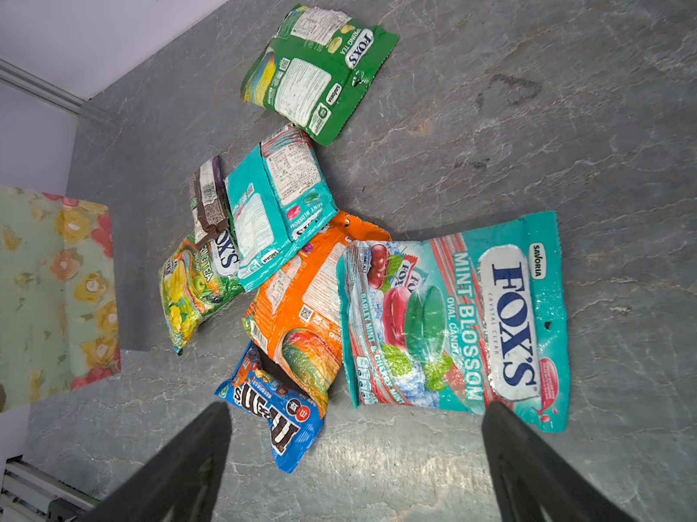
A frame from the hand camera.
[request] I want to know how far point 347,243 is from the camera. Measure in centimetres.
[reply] Somewhere near 27.8 cm.
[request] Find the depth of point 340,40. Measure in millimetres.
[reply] 304 mm.
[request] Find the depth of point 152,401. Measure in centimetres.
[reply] Roughly 41.3 cm.
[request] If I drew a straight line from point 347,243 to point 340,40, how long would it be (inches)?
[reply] I'd say 8.1 in.
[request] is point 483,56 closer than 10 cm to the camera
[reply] no
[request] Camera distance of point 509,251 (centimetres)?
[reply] Estimated at 20.0 cm.
